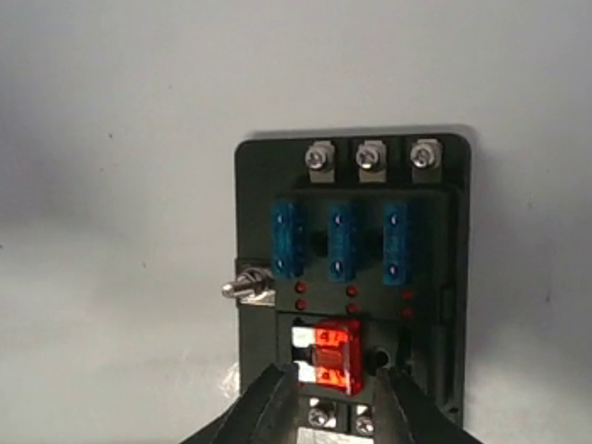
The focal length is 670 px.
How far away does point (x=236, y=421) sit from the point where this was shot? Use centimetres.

That's 10.4 centimetres.

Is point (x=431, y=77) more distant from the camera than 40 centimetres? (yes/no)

No

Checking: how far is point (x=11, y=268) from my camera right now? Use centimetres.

About 26.3 centimetres from the camera.

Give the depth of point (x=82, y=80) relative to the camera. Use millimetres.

It's about 238 millimetres away.

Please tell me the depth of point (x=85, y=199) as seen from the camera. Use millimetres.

Looks like 240 millimetres.

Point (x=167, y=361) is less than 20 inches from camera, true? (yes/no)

Yes

